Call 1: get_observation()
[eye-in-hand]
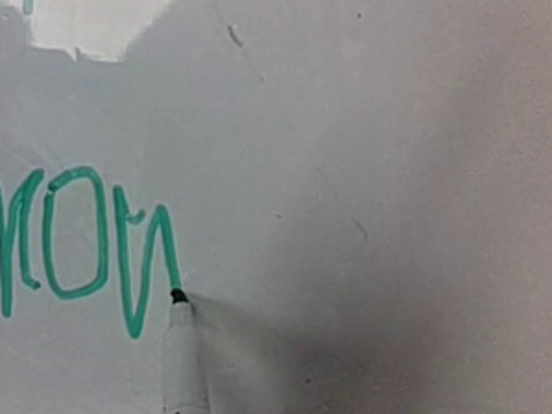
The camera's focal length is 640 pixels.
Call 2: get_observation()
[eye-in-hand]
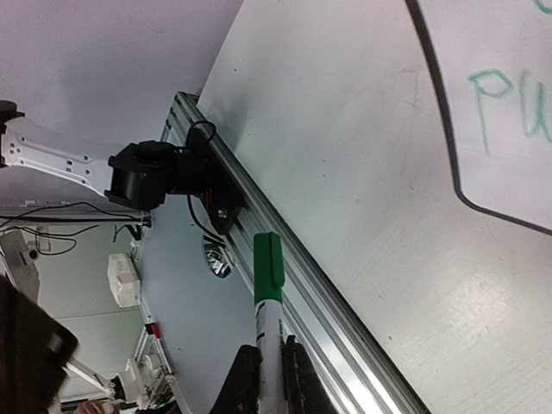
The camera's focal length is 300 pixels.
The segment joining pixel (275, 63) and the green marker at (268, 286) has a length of 13 inches.
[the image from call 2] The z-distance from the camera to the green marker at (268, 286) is 4 inches.
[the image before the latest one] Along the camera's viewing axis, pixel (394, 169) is 5 inches out.
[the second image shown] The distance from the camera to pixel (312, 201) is 13 inches.
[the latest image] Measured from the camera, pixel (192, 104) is 21 inches away.
